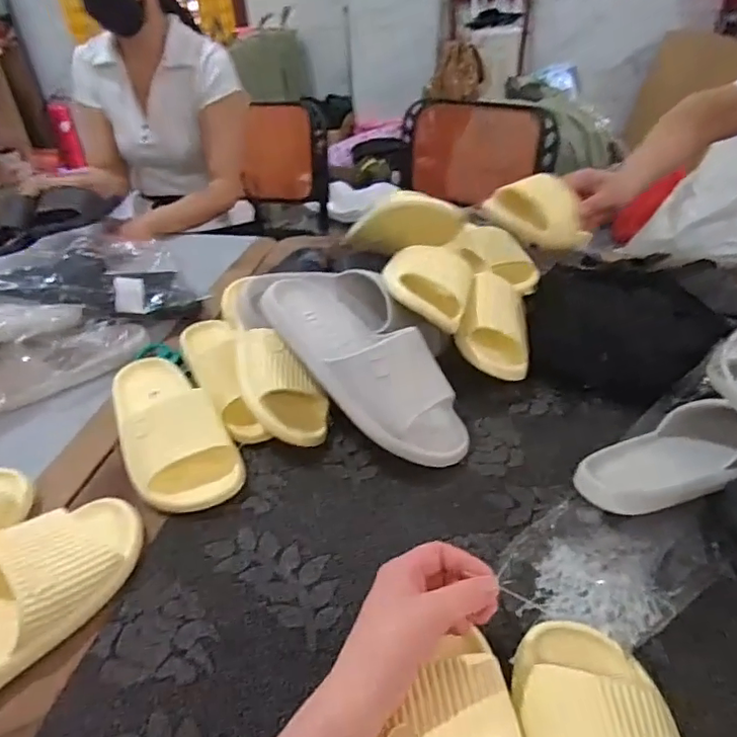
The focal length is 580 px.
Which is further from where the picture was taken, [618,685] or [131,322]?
[131,322]

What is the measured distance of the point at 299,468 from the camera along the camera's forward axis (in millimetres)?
624

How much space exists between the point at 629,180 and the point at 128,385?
704 millimetres

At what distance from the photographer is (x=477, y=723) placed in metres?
0.357

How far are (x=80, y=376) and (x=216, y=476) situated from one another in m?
0.296

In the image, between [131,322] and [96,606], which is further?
[131,322]

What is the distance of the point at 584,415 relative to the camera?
0.684m

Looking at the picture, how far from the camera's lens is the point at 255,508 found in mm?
579

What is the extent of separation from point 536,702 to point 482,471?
267 mm

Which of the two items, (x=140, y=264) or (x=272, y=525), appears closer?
(x=272, y=525)

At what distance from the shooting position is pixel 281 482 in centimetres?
60.9

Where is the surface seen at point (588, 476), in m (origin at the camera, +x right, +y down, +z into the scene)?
(0.216, 0.106, 0.565)

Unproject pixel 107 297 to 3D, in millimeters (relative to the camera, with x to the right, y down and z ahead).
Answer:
(-367, -101, 811)

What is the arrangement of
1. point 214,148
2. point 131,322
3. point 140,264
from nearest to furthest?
1. point 131,322
2. point 140,264
3. point 214,148

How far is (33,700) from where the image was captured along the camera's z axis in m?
0.433

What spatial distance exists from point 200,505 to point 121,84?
1.062m

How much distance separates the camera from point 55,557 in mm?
486

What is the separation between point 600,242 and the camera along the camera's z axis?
249.6cm

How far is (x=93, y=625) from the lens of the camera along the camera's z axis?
0.479m

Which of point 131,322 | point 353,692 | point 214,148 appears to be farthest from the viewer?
point 214,148

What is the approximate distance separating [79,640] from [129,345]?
1.415 feet

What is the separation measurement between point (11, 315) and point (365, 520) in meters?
0.513

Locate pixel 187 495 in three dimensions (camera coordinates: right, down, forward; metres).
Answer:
(-0.180, 0.127, 0.575)
